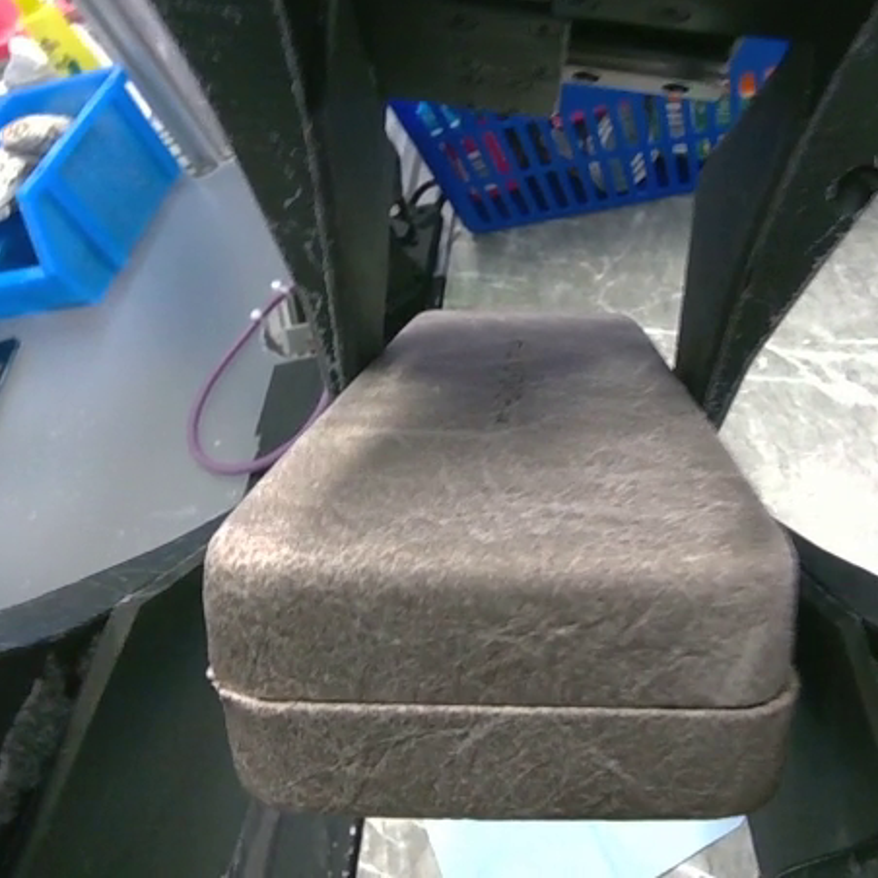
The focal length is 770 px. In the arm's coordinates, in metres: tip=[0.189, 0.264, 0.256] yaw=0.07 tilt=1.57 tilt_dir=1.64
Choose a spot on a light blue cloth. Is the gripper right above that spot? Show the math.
Light blue cloth: at (471, 849)
Spot straight below the gripper: (499, 502)
Offset right in the picture ≈ -0.087 m
Offset up in the picture ≈ -0.016 m
Picture right, in the arm's axes = (cos(yaw), sin(yaw)) = (cos(0.07), sin(0.07)) = (0.998, 0.070)
Picture up, in the arm's axes = (-sin(yaw), cos(yaw)) = (-0.070, 0.998)
Move = offset right × picture right + offset up × picture up = -0.087 × (0.998, 0.070) + (-0.016) × (-0.070, 0.998) = (-0.086, -0.022) m
Target = tip + move = (0.189, 0.264) + (-0.086, -0.022) = (0.103, 0.242) m
Length of the move = √((-0.086)² + (-0.022)²) = 0.089 m
Lined up (within 0.02 m)? 0.089 ≥ 0.02, so no
